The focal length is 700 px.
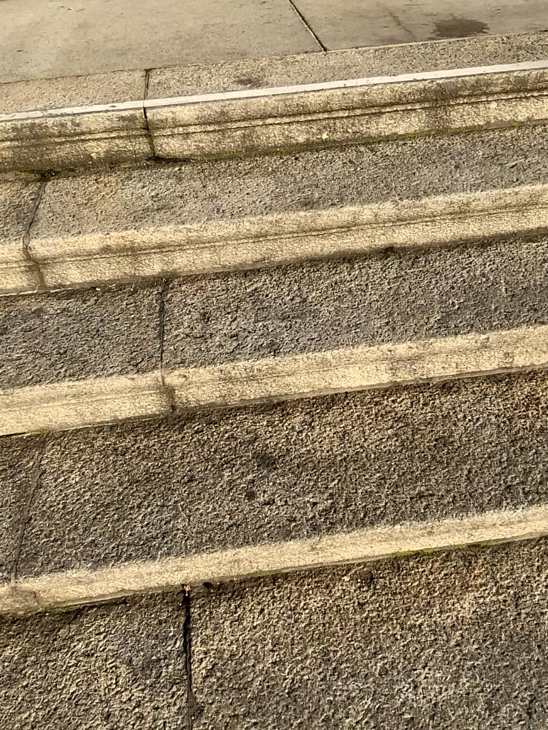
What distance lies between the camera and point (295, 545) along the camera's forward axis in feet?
3.76

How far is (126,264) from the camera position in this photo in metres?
1.50

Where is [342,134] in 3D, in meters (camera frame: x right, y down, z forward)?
(0.16, -0.55, 1.68)

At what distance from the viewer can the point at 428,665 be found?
3.57ft

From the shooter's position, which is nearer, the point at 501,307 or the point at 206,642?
the point at 206,642

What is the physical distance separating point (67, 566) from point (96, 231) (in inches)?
27.0

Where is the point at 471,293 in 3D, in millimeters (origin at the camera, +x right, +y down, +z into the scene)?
(403, -145, 1425)

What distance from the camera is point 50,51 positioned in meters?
2.11

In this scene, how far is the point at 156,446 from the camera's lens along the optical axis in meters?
1.34

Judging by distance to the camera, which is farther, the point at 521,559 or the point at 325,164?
the point at 325,164

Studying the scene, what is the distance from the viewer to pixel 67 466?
1.31m

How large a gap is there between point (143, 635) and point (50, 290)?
2.49 ft

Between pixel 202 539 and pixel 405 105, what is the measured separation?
1.13m

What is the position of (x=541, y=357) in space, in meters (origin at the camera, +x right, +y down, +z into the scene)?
(0.53, -0.02, 1.40)

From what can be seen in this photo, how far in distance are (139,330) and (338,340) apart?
0.40 m

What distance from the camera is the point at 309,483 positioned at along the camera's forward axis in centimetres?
123

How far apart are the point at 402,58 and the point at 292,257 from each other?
27.3 inches

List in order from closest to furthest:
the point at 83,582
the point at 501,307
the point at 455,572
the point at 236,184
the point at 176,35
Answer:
the point at 83,582 → the point at 455,572 → the point at 501,307 → the point at 236,184 → the point at 176,35

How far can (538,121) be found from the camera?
5.67ft

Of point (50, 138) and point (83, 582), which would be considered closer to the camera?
point (83, 582)

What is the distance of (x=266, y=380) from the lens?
1.35m

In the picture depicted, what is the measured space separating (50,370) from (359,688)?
2.50 feet

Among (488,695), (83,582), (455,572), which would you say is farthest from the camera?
(455,572)
